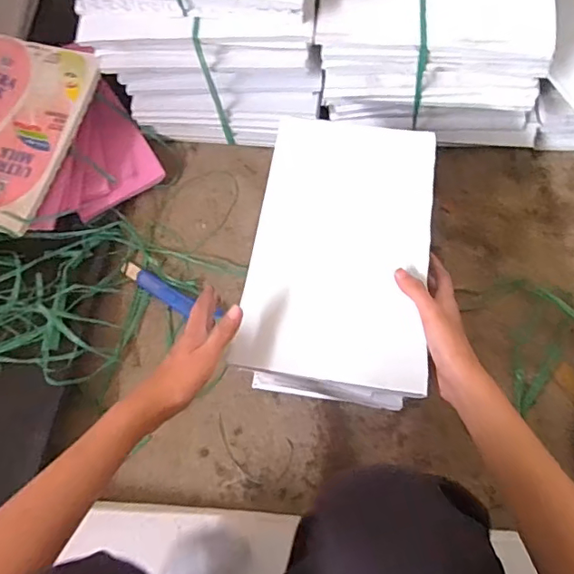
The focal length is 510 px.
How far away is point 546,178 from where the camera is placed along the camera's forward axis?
717 mm

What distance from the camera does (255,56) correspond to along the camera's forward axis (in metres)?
0.610

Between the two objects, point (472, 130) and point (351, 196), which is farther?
point (472, 130)

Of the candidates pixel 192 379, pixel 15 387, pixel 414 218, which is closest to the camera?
pixel 192 379

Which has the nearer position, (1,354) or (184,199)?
(1,354)

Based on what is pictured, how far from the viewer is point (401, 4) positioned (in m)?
0.552

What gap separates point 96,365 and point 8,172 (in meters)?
0.275

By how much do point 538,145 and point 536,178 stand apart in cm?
5.0

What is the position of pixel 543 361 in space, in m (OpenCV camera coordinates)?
(0.331, 0.092, 0.657)

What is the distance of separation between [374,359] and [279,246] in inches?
5.50

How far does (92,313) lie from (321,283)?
356mm

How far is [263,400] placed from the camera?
0.676 metres

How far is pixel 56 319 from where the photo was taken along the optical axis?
669 millimetres

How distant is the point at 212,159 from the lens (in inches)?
30.40

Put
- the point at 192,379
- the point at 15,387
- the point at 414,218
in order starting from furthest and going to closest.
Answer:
the point at 15,387 > the point at 414,218 > the point at 192,379

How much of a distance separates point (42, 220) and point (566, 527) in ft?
2.132

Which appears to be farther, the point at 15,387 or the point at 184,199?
the point at 184,199

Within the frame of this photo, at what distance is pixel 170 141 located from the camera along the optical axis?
0.775 m

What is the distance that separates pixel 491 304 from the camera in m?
0.679

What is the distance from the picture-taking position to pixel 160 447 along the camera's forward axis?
657mm

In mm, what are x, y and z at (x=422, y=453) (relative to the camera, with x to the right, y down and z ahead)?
(164, 195, 636)

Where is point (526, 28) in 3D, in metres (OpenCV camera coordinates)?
(0.274, -0.296, 0.534)

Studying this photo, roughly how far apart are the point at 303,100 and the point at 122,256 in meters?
0.336
